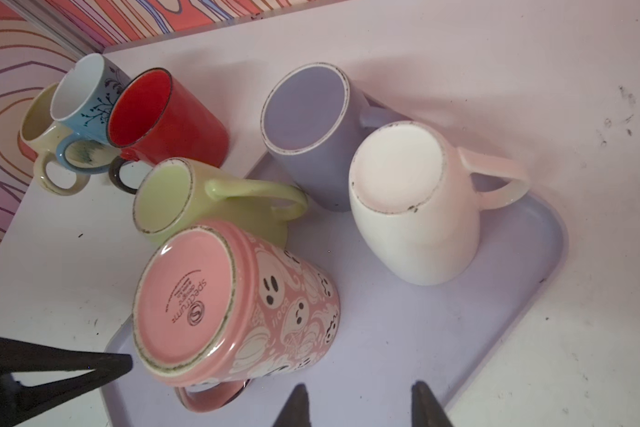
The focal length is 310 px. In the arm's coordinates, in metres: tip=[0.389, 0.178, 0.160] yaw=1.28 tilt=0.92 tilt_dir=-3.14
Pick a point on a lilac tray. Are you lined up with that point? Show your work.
Lilac tray: at (413, 332)
Going straight down, the gripper lands at: (423, 377)
Gap right in the image ≈ -0.004 m
Gap up in the image ≈ 0.029 m
Image right, in the arm's axes = (cos(yaw), sin(yaw)) = (cos(1.28), sin(1.28)) = (0.287, 0.958)
Image up, in the arm's axes = (-sin(yaw), cos(yaw)) = (-0.958, 0.287)
Move = gap right * image right + gap up * image up = -0.004 * (0.287, 0.958) + 0.029 * (-0.958, 0.287) = (-0.029, 0.004) m
Target = tip + move = (0.389, 0.178) + (-0.029, 0.004) = (0.360, 0.182) m
Length of the move = sqrt((-0.029)^2 + 0.004^2) = 0.029 m
Lined up (within 0.02 m)? 0.029 >= 0.02, so no
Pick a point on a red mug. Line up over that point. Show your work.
Red mug: at (161, 124)
Going straight down, the gripper lands at: (423, 377)
Gap right in the image ≈ -0.215 m
Gap up in the image ≈ 0.206 m
Image right, in the arm's axes = (cos(yaw), sin(yaw)) = (cos(1.28), sin(1.28)) = (0.287, 0.958)
Image up, in the arm's axes = (-sin(yaw), cos(yaw)) = (-0.958, 0.287)
Move = gap right * image right + gap up * image up = -0.215 * (0.287, 0.958) + 0.206 * (-0.958, 0.287) = (-0.259, -0.147) m
Target = tip + move = (0.389, 0.178) + (-0.259, -0.147) = (0.130, 0.031) m
Length of the move = sqrt((-0.259)^2 + (-0.147)^2) = 0.298 m
Lined up already (within 0.02 m)? 0.298 >= 0.02, so no
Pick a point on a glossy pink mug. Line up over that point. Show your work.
Glossy pink mug: at (235, 309)
Going straight down, the gripper lands at: (423, 377)
Gap right in the image ≈ -0.074 m
Gap up in the image ≈ 0.033 m
Image right, in the arm's axes = (cos(yaw), sin(yaw)) = (cos(1.28), sin(1.28)) = (0.287, 0.958)
Image up, in the arm's axes = (-sin(yaw), cos(yaw)) = (-0.958, 0.287)
Move = gap right * image right + gap up * image up = -0.074 * (0.287, 0.958) + 0.033 * (-0.958, 0.287) = (-0.053, -0.061) m
Target = tip + move = (0.389, 0.178) + (-0.053, -0.061) = (0.336, 0.117) m
Length of the move = sqrt((-0.053)^2 + (-0.061)^2) = 0.081 m
Lined up already (within 0.02 m)? 0.081 >= 0.02, so no
